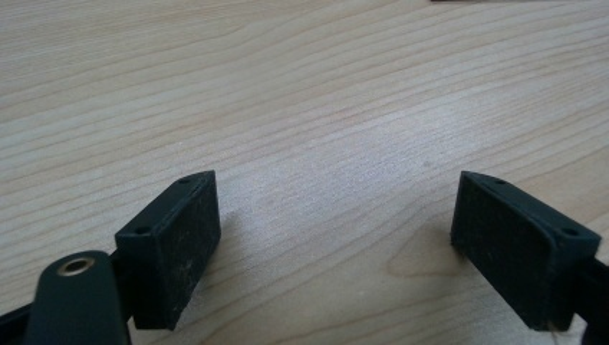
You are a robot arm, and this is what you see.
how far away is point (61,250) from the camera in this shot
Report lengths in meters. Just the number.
0.103
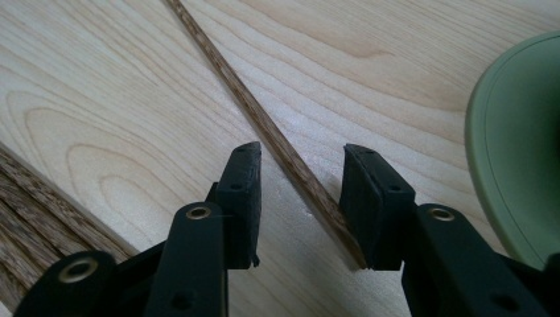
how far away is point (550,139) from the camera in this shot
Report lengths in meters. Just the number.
0.117
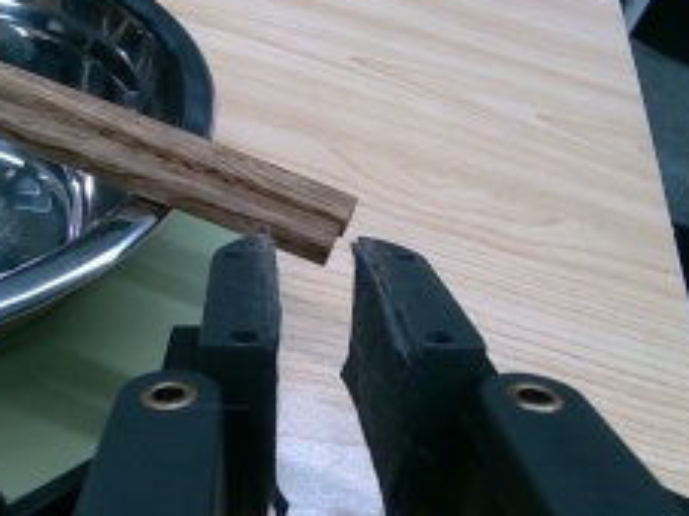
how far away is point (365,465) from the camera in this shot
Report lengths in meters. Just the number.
0.148
